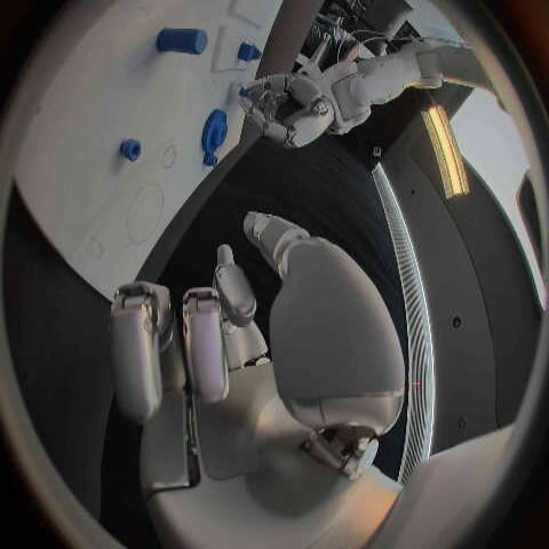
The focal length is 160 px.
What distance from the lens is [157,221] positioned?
178 mm

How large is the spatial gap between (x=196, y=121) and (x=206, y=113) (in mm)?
24

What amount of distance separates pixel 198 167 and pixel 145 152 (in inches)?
5.20

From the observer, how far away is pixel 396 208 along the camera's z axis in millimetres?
1894

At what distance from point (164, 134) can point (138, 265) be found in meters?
0.142

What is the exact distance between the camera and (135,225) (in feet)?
0.445

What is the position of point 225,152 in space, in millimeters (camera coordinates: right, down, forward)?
(-107, -229, 314)

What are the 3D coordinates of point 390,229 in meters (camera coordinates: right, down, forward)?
(1.816, -0.538, 1.891)

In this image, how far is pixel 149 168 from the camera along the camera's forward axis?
0.121m

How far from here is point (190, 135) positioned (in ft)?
0.529

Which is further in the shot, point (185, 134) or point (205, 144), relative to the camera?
point (205, 144)

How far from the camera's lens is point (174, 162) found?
0.524ft

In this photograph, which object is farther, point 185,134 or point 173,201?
point 173,201

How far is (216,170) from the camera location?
1.093ft

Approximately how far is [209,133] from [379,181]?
314.6 centimetres

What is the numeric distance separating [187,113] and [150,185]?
0.271 ft

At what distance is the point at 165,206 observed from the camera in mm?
183

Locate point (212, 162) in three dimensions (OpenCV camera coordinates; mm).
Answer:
(-104, -157, 235)

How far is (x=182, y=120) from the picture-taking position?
0.131 meters

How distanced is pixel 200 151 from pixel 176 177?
62 mm
